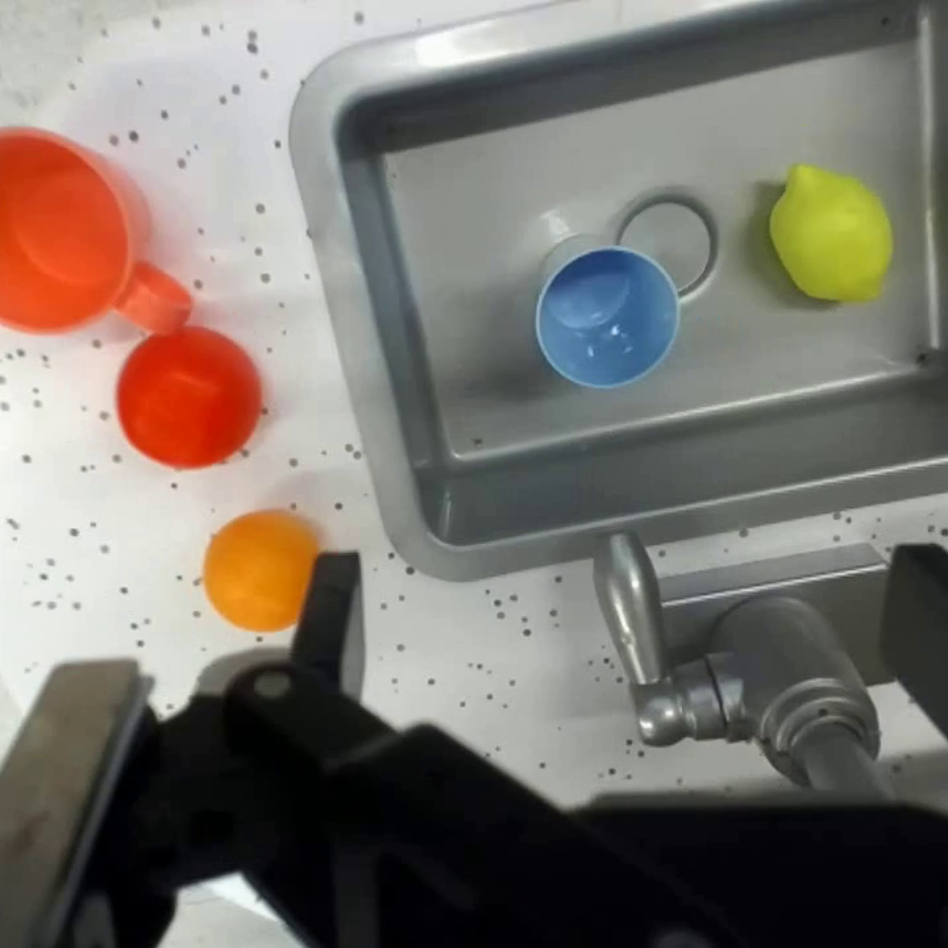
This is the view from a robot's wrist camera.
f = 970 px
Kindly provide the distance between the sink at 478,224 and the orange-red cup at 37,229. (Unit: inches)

about 6.2 inches

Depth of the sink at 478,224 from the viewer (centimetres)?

about 37.3 centimetres

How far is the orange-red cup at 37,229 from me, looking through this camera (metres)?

about 0.311 metres

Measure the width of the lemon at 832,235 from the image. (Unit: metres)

about 0.044 metres

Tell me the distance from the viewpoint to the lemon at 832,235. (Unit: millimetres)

about 349 millimetres

